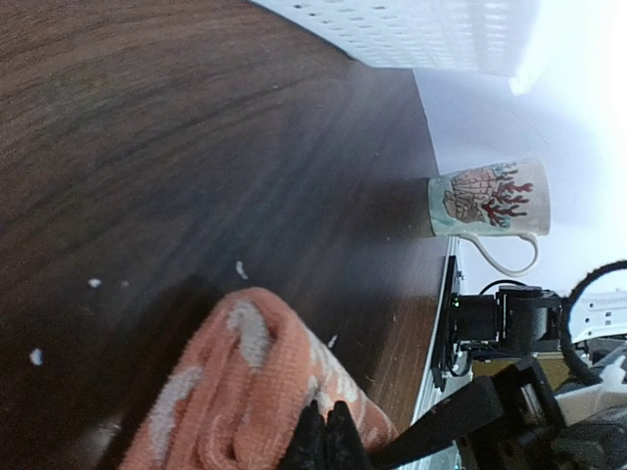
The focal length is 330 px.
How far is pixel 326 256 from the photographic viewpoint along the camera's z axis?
0.153m

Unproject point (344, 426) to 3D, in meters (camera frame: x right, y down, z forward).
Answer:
(0.006, 0.046, 0.075)

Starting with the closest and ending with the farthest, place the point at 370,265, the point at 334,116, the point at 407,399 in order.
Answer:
the point at 334,116 → the point at 370,265 → the point at 407,399

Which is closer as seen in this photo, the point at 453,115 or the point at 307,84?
the point at 307,84

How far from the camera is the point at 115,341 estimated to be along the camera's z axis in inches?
2.54

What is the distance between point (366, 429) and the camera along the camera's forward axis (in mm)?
119

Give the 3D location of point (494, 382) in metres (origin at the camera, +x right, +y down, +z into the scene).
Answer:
(0.082, 0.065, 0.133)

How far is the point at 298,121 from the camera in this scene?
138 millimetres

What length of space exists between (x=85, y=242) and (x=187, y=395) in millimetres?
43

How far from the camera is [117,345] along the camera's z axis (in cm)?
6.5

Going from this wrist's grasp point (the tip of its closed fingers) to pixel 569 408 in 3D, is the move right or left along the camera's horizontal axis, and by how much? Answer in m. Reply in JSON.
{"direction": "right", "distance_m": 0.115}

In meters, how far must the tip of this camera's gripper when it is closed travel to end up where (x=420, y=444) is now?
0.053

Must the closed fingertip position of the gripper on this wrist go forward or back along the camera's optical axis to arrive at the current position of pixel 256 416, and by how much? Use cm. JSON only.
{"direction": "back", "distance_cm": 2.3}

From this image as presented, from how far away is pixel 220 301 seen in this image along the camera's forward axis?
0.090 meters

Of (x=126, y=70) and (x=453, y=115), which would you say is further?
(x=453, y=115)

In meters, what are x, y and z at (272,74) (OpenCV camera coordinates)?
(-0.020, -0.070, 0.123)

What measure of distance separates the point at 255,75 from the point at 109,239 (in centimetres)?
8.3

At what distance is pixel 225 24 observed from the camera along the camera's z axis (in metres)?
0.099

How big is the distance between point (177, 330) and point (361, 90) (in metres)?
0.193

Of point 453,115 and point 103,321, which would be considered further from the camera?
point 453,115

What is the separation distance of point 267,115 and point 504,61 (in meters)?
0.124

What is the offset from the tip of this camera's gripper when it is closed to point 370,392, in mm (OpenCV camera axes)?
(29, 38, 96)

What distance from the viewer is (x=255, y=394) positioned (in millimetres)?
74

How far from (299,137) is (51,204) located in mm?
105

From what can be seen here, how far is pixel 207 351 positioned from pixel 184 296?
0.016 metres

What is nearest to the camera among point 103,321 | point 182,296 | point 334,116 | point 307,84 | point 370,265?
point 103,321

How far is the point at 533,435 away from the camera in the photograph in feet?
0.337
